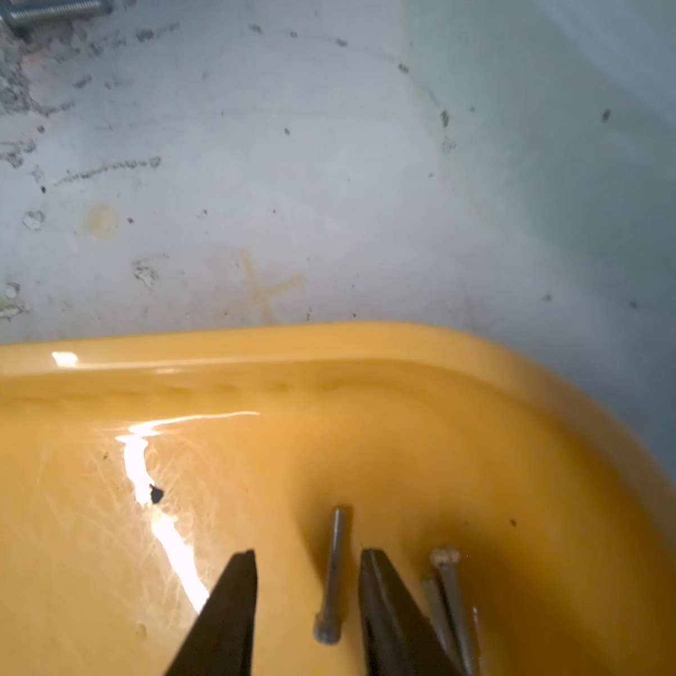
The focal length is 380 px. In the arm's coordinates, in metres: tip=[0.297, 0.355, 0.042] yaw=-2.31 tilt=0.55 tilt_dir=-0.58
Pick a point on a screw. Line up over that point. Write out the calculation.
Screw: pixel (328, 623)
Spot straight below the gripper: (308, 527)
Offset right in the picture ≈ 0.006 m
Offset up in the picture ≈ -0.026 m
Picture right, in the arm's axes = (cos(yaw), sin(yaw)) = (cos(-2.31), sin(-2.31)) = (-0.674, -0.739)
Picture up, in the arm's axes = (-sin(yaw), cos(yaw)) = (0.739, -0.674)
Move = offset right · picture right + offset up · picture up = 0.006 · (-0.674, -0.739) + (-0.026) · (0.739, -0.674) = (-0.023, 0.013) m
Goal = tip + move = (0.297, 0.355) + (-0.023, 0.013) = (0.274, 0.368) m
Length of the move = √((-0.023)² + 0.013²) = 0.026 m
Lined up to begin with (within 0.02 m)? 0.026 ≥ 0.02, so no
